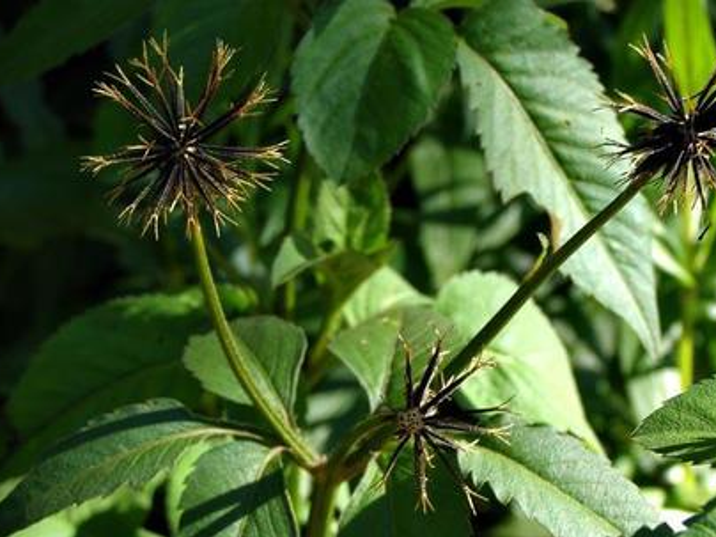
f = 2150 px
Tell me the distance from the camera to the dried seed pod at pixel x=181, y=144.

roughly 23.9 cm

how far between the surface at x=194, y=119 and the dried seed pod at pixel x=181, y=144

roughly 0.3 cm

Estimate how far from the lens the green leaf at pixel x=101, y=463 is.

roughly 26.7 cm

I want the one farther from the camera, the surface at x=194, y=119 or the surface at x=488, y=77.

the surface at x=488, y=77

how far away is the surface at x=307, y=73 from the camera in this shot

roughly 29.4 cm

